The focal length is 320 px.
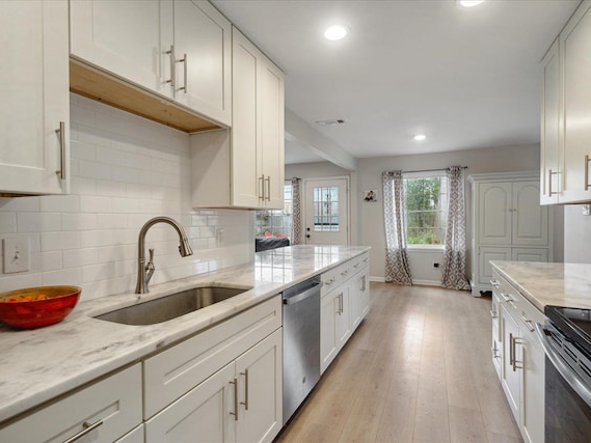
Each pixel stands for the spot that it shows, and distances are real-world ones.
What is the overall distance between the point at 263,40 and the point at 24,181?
174 centimetres

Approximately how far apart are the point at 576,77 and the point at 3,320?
274cm

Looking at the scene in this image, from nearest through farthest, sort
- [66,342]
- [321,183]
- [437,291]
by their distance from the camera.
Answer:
[66,342]
[437,291]
[321,183]

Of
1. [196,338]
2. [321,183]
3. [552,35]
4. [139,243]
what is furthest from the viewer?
[321,183]

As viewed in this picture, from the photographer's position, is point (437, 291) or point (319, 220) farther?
point (319, 220)

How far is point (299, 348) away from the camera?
194 centimetres

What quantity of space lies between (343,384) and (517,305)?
1324 mm

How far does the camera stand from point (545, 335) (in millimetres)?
1197

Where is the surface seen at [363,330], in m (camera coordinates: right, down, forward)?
(0.74, 1.20, 3.53)

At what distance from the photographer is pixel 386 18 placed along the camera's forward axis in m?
1.90

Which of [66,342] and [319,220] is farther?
[319,220]

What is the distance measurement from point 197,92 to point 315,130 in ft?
9.06

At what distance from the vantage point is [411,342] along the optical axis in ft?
10.4

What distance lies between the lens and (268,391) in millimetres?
1577

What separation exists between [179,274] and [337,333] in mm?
1456

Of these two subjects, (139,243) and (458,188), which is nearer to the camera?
(139,243)

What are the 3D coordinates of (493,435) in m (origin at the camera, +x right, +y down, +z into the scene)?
(1.13, 1.22, 1.84)

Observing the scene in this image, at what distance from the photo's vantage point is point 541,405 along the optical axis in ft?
4.38

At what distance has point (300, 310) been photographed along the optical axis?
6.34 ft

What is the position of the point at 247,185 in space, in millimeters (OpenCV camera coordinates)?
(-315, -239, 2105)

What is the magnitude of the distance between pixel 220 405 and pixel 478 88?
10.5 ft

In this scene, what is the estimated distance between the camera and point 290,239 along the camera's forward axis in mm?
6781

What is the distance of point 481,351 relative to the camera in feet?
9.75
